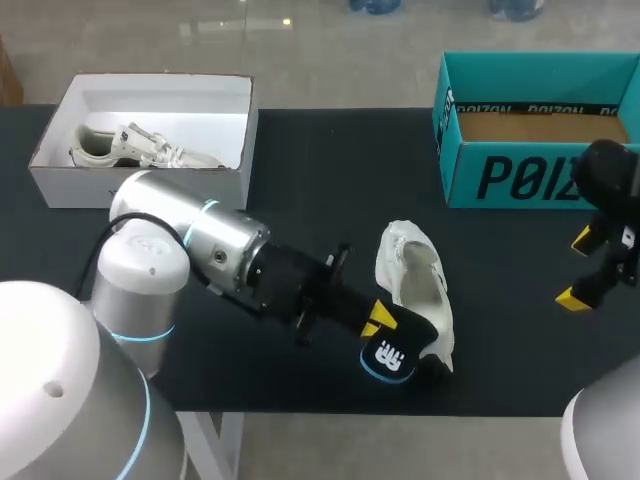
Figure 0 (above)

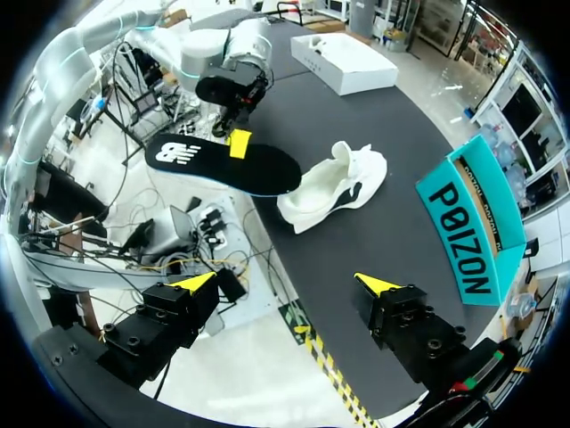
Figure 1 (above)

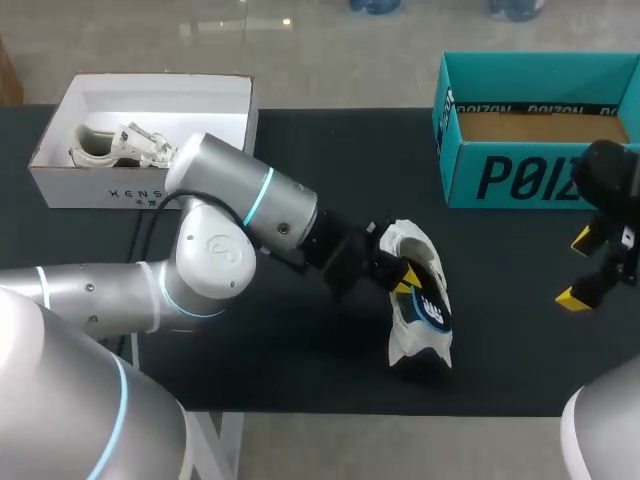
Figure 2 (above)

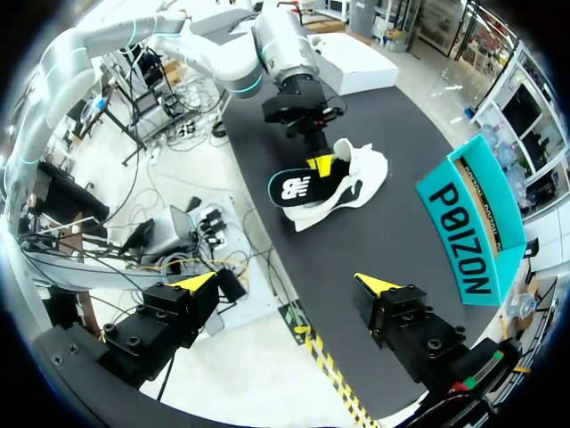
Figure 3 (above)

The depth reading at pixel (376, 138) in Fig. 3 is forty-eight centimetres.
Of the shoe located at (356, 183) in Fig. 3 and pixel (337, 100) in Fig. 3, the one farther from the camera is pixel (337, 100) in Fig. 3.
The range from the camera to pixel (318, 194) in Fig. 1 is thirty-eight centimetres.
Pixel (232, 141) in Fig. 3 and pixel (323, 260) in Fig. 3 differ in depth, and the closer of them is pixel (323, 260) in Fig. 3.
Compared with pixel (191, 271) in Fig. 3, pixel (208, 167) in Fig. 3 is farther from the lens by thirty-nine centimetres.
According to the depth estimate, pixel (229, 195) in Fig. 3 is one hundred thirty centimetres from the camera.
